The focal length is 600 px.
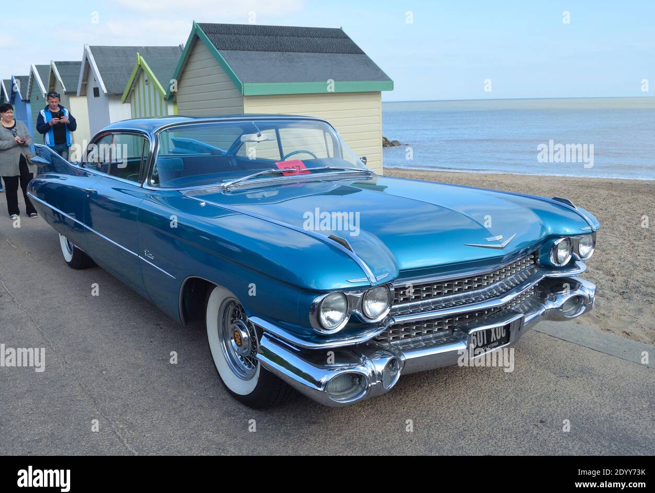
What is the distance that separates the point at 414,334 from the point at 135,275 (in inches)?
83.8

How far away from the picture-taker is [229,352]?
342 centimetres

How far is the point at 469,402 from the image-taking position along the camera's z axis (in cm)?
332

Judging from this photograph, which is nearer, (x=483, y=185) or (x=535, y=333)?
(x=535, y=333)

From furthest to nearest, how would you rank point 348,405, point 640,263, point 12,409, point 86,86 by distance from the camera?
point 86,86
point 640,263
point 12,409
point 348,405

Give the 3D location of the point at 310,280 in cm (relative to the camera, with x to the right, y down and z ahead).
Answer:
(-7, 14, 253)

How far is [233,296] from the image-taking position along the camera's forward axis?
3.19 metres

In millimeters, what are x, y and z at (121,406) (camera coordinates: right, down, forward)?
(-1122, 872, 3305)

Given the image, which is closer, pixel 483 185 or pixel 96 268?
pixel 96 268

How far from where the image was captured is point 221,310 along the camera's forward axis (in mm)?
3401

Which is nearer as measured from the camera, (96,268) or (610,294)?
(610,294)

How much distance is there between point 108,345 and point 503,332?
2.65m

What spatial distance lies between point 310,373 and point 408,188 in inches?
72.2

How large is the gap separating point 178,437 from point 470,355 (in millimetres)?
1491

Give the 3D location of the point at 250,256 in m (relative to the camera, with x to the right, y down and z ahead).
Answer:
(-0.36, 0.05, 2.84)

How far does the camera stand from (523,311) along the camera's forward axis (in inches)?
132

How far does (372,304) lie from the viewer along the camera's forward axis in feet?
8.85

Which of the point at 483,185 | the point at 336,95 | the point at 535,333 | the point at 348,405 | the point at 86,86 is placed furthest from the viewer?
the point at 86,86

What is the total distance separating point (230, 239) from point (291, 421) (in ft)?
3.26

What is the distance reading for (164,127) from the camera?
4285mm

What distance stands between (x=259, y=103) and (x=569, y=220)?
7306mm

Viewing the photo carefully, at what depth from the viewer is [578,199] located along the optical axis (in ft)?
35.9
